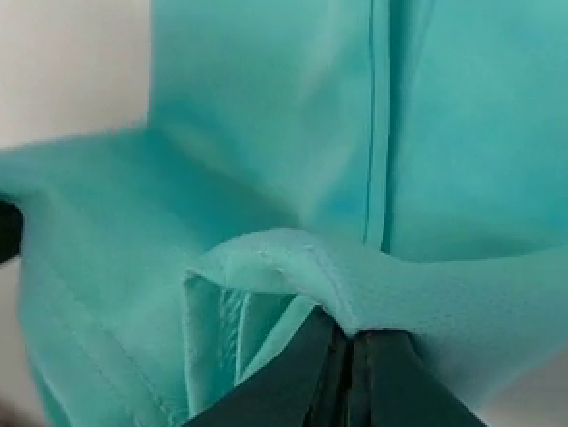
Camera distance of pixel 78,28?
That's 296 mm.
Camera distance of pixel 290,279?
That's 135 mm.
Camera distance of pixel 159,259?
That's 184 mm.
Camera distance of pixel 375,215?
That's 234 mm.
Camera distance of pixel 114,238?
That's 188 mm.
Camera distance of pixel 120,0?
That's 281 mm.
